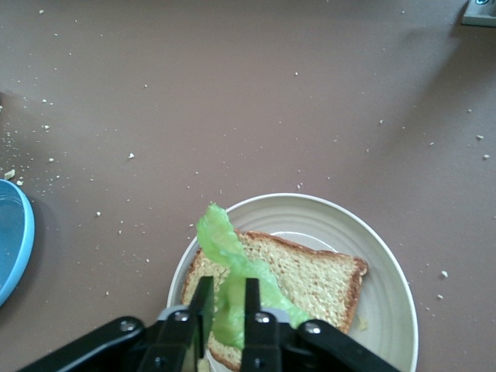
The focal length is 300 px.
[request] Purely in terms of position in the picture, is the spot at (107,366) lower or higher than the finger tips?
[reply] Lower.
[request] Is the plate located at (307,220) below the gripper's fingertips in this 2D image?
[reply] No.
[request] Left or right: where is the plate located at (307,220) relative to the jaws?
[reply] Right.
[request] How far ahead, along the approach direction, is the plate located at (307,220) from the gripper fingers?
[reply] 4.0 inches.
